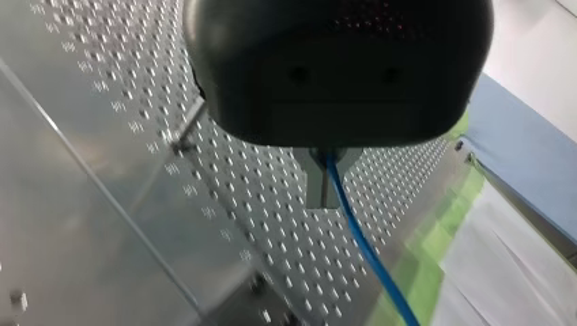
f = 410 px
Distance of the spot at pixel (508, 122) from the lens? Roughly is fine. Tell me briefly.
I'd estimate 104 cm.
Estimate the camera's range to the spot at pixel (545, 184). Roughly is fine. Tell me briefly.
Close to 90 cm.
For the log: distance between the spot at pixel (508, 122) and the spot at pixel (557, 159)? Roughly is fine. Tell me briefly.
Straight line: 15 cm.
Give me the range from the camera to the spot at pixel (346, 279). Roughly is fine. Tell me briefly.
It's about 33 cm away.
